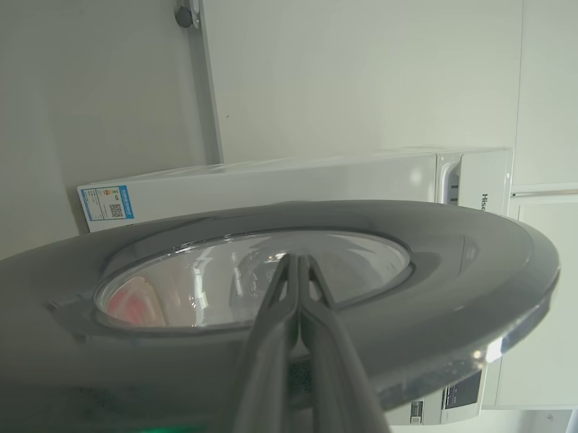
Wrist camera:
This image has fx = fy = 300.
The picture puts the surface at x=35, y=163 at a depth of 0.506 meters.
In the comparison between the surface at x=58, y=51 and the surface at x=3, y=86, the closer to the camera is the surface at x=3, y=86.
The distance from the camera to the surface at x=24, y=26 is 0.492 meters.
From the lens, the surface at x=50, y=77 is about 0.542 meters away.
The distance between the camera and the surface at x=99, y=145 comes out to 0.658 meters.
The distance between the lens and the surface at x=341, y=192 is 0.470 meters.
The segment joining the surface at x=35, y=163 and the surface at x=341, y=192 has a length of 0.537 meters.
